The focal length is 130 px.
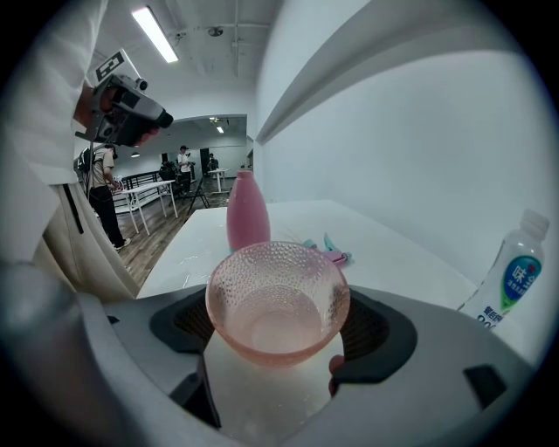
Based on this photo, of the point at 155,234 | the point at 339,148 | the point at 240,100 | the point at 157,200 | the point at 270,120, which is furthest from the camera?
the point at 157,200

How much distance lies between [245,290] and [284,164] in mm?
1658

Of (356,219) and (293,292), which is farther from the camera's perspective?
(356,219)

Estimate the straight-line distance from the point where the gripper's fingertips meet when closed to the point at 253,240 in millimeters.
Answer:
121

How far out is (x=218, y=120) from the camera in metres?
3.913

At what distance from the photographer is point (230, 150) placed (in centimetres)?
451.4

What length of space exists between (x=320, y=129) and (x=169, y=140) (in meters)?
5.771

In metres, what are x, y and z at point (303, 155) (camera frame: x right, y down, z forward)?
(0.225, -0.545, 1.017)

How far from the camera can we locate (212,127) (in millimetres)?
4024

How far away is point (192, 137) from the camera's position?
397.7 cm

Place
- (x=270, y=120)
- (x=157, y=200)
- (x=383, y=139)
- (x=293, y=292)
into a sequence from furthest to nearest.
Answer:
(x=157, y=200)
(x=270, y=120)
(x=383, y=139)
(x=293, y=292)

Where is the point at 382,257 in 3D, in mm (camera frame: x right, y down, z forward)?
(226, 76, 233)

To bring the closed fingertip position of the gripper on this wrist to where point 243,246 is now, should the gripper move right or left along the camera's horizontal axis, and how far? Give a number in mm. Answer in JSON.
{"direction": "left", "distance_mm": 50}

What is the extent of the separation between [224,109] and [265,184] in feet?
7.193

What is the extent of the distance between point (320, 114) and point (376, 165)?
0.575 m

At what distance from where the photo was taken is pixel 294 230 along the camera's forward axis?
0.343 meters

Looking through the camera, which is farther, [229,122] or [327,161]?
[229,122]

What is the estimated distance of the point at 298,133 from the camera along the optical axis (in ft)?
3.480

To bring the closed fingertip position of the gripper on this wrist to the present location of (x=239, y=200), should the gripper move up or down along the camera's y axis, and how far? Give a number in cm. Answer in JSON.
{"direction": "up", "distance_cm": 8.7}

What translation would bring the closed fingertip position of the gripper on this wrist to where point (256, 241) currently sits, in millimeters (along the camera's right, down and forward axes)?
(-27, -19, 117)

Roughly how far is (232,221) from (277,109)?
151.5 centimetres

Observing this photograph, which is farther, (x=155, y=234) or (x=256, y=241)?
(x=155, y=234)

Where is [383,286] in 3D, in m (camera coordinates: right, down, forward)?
(0.174, 0.106, 0.168)

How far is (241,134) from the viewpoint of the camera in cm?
435.9

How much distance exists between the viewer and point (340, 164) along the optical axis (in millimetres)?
613

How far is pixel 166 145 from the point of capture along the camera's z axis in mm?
3737

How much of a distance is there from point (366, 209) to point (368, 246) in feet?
0.956
